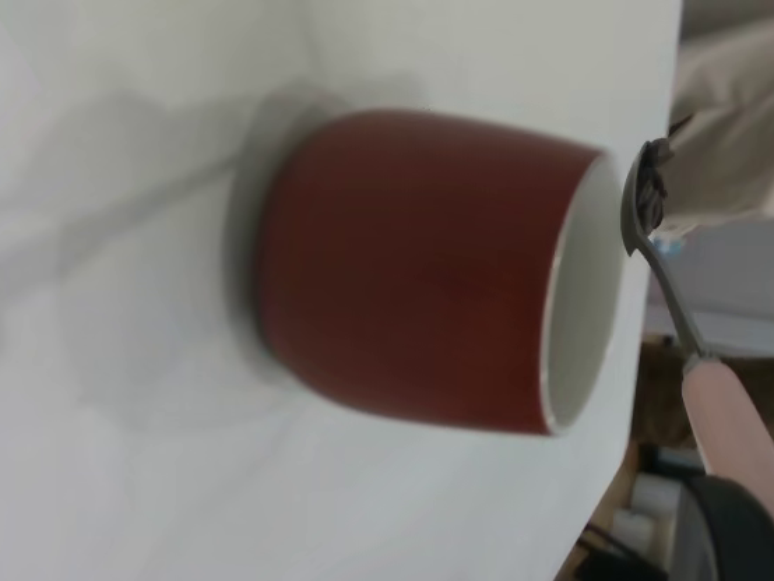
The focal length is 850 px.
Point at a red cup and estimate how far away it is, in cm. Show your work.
Location: (439, 278)
Opposite edges: (411, 419), (464, 120)
Span in the image = √((464 - 411)² + (419 - 120)²) = 304 px
Real span ≈ 8.5 cm
Depth = focal length × real span / span in the image = 850 × 8.5 / 304 = 23.8 cm
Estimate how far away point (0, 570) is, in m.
0.190
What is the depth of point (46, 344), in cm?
19.0
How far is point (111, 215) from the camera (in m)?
0.201
